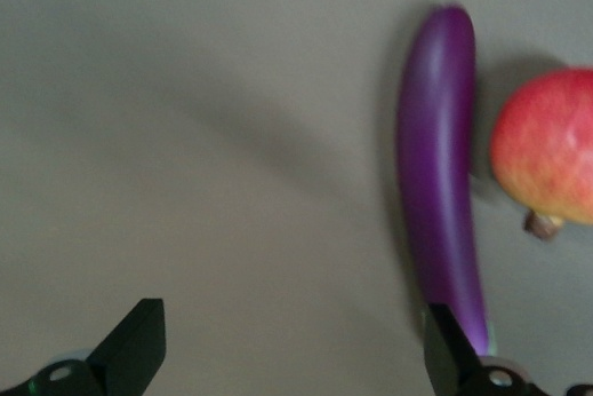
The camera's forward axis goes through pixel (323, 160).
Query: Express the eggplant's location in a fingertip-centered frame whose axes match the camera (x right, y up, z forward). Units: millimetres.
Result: [65, 102, 49]
